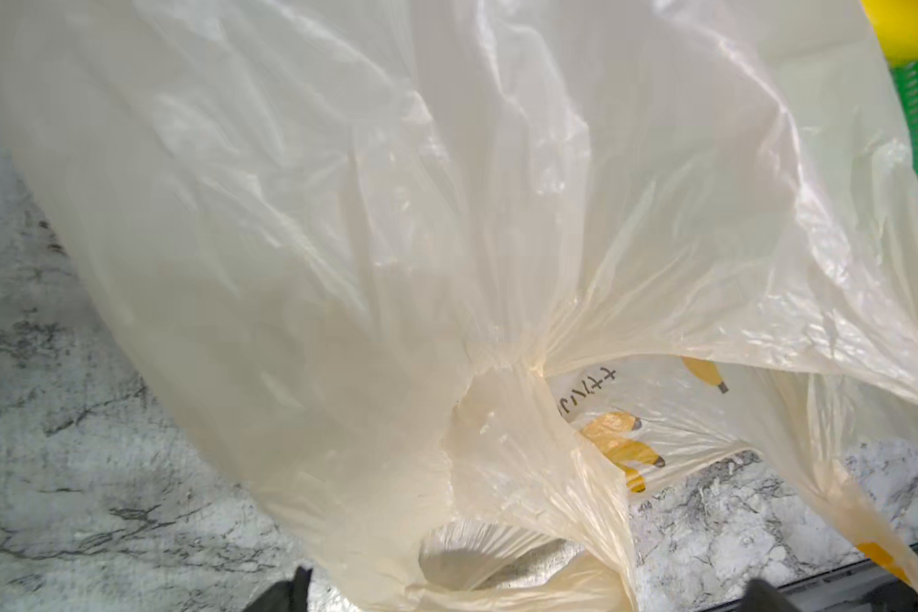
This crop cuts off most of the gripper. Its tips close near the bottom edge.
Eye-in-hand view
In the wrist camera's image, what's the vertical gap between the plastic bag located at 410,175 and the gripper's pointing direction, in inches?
Up by 2.8 inches
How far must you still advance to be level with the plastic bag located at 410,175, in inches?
About 2.4 inches
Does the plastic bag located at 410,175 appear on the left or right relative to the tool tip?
Left
